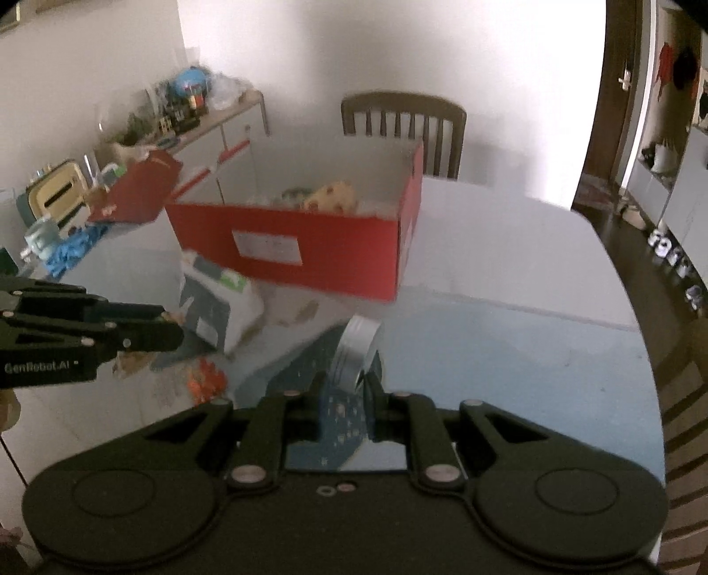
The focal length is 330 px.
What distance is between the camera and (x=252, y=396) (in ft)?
0.93

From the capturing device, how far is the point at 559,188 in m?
1.06

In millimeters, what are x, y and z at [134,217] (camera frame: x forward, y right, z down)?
(520, -405, -160)

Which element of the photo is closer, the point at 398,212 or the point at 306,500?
the point at 306,500

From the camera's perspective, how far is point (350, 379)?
0.14 metres

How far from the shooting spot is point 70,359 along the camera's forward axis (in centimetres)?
10.0

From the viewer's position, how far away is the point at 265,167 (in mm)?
499

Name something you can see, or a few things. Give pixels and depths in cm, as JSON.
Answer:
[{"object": "small silver tin", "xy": [356, 352], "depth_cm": 13.6}, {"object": "orange-red fish toy", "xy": [206, 381], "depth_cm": 27.9}, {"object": "red lid", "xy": [137, 186], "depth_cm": 55.4}]

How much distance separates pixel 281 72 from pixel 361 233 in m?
1.14

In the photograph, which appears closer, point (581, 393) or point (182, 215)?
point (581, 393)

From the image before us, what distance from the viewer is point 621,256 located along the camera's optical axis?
1.52 metres

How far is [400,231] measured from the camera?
28.9cm

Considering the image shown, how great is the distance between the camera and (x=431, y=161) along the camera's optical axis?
1.11m

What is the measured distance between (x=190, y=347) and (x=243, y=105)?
1.11 meters

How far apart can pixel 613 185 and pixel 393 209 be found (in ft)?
9.60

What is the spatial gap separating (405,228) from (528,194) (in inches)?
43.29

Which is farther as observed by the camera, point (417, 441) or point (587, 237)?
point (587, 237)

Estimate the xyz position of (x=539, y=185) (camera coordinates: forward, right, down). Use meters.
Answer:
(1.085, 0.762, -0.460)
